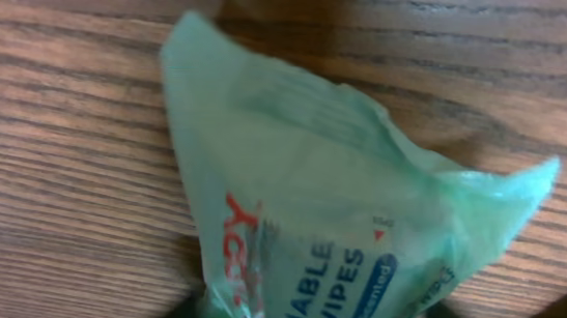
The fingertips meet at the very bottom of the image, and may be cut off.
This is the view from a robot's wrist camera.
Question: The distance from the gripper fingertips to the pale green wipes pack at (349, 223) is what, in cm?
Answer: 4.0 centimeters

